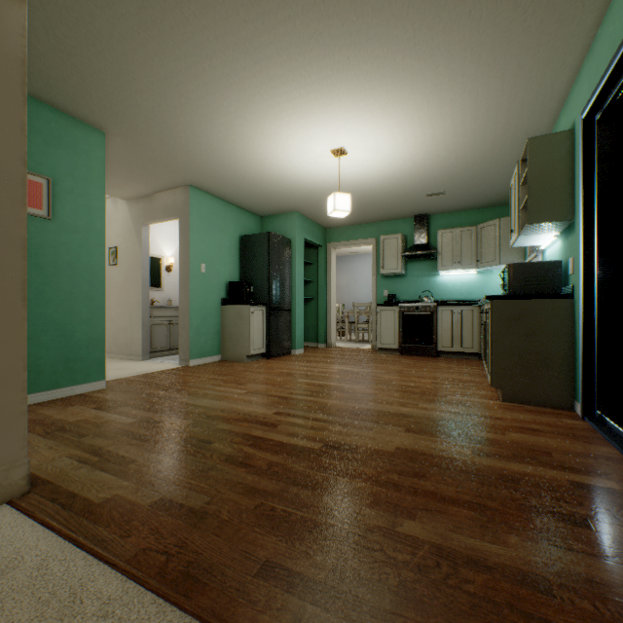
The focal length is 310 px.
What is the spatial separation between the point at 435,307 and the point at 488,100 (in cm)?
305

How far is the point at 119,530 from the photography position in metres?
1.07

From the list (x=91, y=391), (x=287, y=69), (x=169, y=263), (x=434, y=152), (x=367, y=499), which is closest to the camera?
(x=367, y=499)

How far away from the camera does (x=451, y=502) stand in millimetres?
1227

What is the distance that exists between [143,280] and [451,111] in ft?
14.7

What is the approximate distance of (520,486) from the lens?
1.34 metres

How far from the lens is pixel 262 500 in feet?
4.07

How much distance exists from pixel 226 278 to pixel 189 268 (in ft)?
2.37

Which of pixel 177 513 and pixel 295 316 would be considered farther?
pixel 295 316

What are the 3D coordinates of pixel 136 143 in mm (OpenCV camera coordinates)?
(-1821, -1750, 3246)

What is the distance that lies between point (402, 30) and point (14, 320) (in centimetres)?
260

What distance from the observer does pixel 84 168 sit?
288 centimetres

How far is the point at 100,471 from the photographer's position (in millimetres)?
1465

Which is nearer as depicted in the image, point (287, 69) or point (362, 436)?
point (362, 436)

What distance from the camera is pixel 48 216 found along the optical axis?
2.62 meters

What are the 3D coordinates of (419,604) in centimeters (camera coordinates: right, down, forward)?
(28, 75, 80)

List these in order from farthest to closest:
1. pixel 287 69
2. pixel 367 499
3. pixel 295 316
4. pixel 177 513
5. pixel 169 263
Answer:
pixel 169 263
pixel 295 316
pixel 287 69
pixel 367 499
pixel 177 513

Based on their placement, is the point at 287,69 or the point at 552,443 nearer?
the point at 552,443

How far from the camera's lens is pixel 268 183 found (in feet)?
14.0

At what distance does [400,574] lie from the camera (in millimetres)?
891

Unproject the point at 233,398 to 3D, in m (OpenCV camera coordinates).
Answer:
(-0.68, 0.75, 2.69)

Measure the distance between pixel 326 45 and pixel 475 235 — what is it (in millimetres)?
3988

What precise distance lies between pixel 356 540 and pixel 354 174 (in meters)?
3.90
